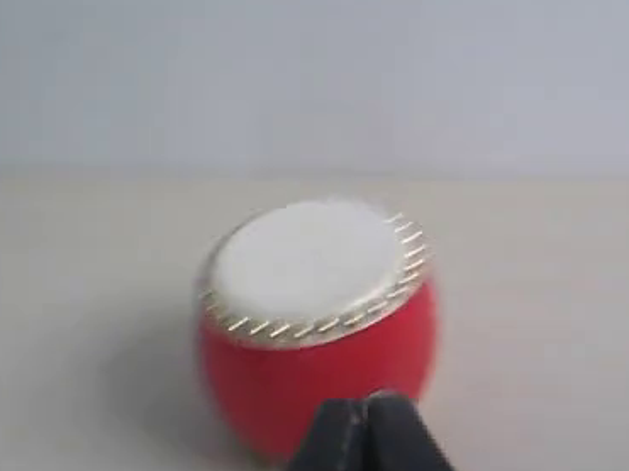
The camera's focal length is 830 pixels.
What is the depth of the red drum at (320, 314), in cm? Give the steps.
Real size ~ 13.4 cm
Edges: (200, 370), (428, 265)
Apparent size = sqrt((428 - 200)**2 + (370 - 265)**2) = 251 px
Depth = focal length * real size / apparent size = 830 * 13.4 / 251 = 44.3 cm
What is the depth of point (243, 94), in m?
0.687
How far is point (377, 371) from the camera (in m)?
0.420
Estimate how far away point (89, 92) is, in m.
0.716
